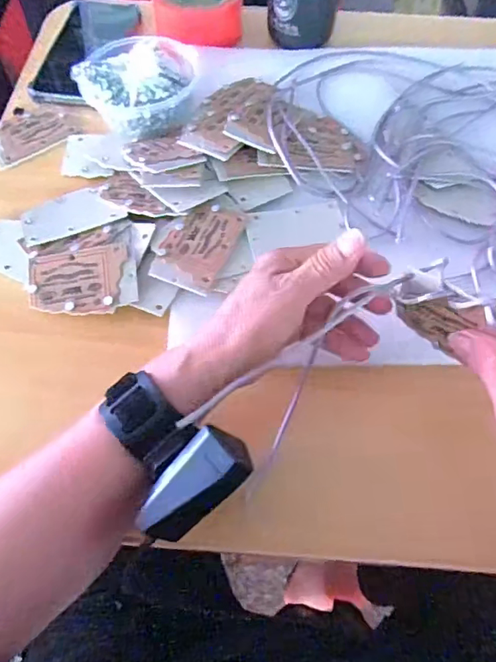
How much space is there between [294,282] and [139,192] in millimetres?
216

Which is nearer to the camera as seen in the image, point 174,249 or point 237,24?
point 174,249

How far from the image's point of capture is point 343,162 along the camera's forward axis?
17.76 inches

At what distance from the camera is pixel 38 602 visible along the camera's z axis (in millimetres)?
293

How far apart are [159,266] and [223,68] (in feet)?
0.881

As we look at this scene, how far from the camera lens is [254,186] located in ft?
1.445

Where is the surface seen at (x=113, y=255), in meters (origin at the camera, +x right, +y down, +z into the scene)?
(-0.107, -0.060, 0.399)

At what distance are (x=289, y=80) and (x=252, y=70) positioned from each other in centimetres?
4.7

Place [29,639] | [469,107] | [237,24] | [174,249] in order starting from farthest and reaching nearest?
[237,24] → [469,107] → [174,249] → [29,639]

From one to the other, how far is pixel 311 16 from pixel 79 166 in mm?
291

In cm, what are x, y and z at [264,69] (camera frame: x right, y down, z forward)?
(1.8, -27.9, 53.6)

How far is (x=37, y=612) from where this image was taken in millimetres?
291

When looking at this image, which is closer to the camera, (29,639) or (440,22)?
(29,639)

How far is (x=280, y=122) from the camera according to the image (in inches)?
18.01

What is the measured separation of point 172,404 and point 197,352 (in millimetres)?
34

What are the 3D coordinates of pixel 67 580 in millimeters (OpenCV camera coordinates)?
(-109, 151, 305)

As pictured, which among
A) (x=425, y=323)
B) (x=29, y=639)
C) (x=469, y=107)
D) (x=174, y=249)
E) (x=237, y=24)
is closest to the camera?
(x=29, y=639)

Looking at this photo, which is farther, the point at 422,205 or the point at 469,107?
the point at 469,107

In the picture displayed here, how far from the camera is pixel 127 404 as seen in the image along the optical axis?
0.288 m

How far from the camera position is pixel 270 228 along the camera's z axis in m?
0.424

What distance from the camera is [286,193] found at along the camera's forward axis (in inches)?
17.39

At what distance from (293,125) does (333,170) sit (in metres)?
0.059

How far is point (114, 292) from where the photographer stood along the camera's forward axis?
1.280 feet
